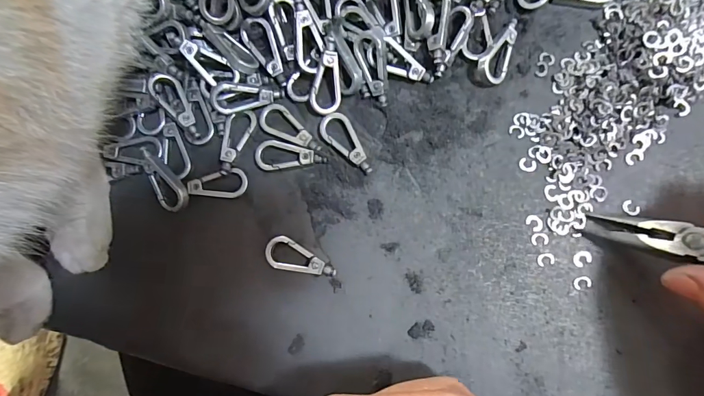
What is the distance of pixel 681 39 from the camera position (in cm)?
19.5

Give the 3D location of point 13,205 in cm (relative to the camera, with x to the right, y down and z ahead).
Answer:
(-12.3, 0.3, 14.6)

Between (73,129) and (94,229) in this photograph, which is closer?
(73,129)

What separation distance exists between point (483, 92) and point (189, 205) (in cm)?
16.3

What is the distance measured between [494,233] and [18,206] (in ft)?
0.660

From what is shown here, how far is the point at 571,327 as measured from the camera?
0.189 meters

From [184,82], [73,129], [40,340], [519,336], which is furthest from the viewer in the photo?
[40,340]

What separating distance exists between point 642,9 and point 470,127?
10.3cm

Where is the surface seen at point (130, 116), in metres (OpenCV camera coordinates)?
(-0.119, -0.044, 0.215)

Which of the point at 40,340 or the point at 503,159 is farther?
the point at 40,340

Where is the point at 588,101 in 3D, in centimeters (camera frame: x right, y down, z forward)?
(11.6, -4.7, 19.6)

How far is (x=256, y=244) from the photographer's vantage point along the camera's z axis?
0.205m

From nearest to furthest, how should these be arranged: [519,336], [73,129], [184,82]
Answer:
[73,129] → [519,336] → [184,82]

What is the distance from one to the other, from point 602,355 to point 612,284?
33 mm

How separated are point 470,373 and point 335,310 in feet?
0.233

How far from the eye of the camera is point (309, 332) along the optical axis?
0.200 meters

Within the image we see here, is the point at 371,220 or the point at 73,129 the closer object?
the point at 73,129

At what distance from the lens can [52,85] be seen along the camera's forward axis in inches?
5.01

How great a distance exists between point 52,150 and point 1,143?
0.017 m

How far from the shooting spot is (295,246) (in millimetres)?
200

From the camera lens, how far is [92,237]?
0.645 feet

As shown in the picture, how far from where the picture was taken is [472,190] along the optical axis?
20.1 centimetres

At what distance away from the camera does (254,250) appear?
20.4 centimetres
